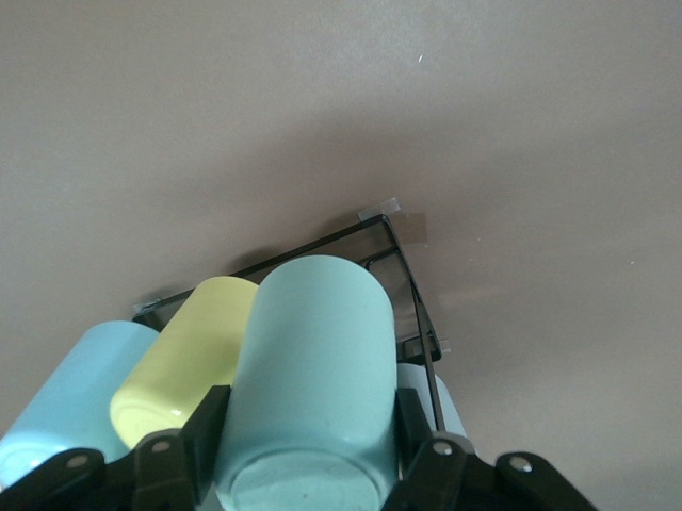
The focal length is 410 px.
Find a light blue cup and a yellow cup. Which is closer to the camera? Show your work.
Light blue cup: at (309, 446), depth ~ 11.8 cm
Yellow cup: at (193, 356), depth ~ 19.2 cm
Depths: 11.8 < 19.2
Answer: light blue cup
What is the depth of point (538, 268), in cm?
31.6
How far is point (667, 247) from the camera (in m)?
0.304
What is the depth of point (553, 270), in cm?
31.6
